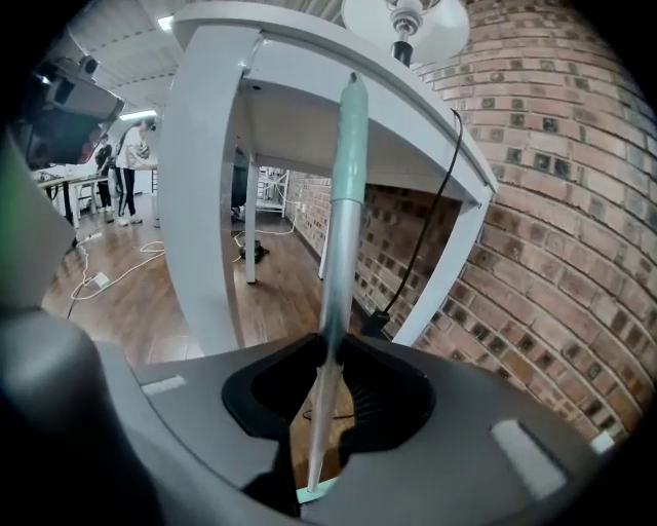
| camera-to-spot at (404, 336) distance | 45.5 cm |
| the handle at (344, 207) depth (from camera) | 9.2 cm |
| the spot at (393, 194) depth from viewpoint | 61.3 cm |
| camera distance the spot at (287, 227) minus the spot at (345, 239) | 211.9 cm |
| range offset the spot at (259, 233) behind the spot at (415, 214) | 121.8 cm |
| distance camera to the spot at (430, 292) | 38.5 cm |
